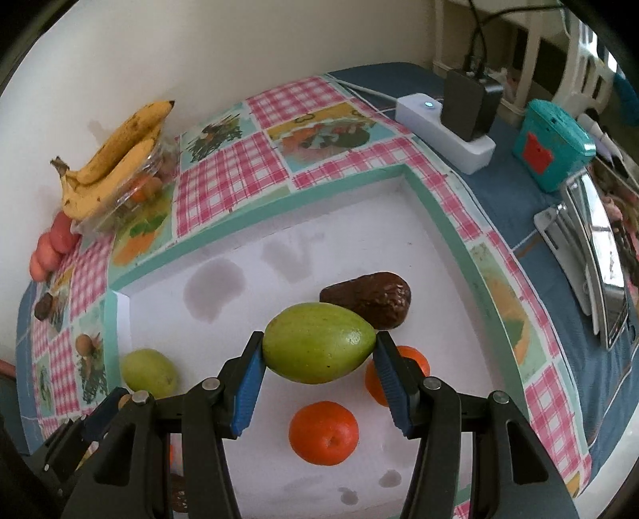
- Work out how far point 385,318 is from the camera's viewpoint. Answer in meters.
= 0.131
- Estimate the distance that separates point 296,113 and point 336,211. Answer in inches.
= 7.4
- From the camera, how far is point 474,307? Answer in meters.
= 0.136
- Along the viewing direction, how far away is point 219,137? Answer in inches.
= 11.1
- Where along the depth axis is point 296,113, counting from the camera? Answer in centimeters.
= 27.2
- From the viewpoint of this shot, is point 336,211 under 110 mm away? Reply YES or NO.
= NO
